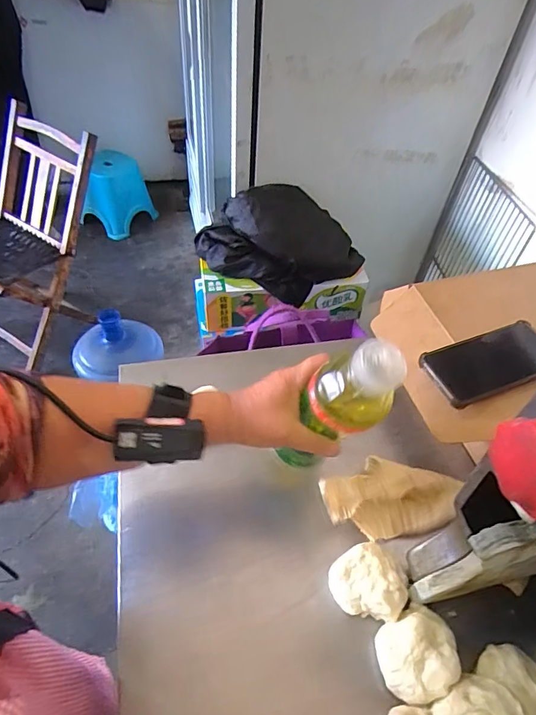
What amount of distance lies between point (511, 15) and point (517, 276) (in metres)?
0.585

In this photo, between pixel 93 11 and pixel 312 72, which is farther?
pixel 93 11

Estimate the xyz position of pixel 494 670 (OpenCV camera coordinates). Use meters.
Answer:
(0.193, 0.268, 0.379)

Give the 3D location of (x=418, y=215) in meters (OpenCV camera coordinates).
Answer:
(0.399, -0.376, 1.181)

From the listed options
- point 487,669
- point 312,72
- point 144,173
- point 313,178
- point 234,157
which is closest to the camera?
point 487,669

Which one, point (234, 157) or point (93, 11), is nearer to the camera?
point (234, 157)

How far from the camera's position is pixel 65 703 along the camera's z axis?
0.405m

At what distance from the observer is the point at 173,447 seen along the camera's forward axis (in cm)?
35.3

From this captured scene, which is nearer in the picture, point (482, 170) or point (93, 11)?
point (482, 170)

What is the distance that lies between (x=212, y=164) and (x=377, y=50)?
131.9 centimetres

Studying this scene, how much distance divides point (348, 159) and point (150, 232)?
1.237 meters

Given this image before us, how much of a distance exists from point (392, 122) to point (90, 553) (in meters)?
1.320

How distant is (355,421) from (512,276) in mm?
452

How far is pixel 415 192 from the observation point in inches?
43.74

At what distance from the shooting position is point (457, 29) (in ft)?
2.828

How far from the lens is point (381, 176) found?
1.051 metres

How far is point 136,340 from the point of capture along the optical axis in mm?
1209

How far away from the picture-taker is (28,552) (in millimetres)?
1167

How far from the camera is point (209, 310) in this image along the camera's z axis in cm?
94.5

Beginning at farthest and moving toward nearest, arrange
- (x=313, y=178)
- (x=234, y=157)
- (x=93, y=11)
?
(x=93, y=11)
(x=313, y=178)
(x=234, y=157)

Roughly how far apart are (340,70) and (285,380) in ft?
2.570

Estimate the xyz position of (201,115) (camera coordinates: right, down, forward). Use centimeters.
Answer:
(-29.3, -105.9, 197.2)

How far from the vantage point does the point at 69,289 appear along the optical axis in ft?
6.220
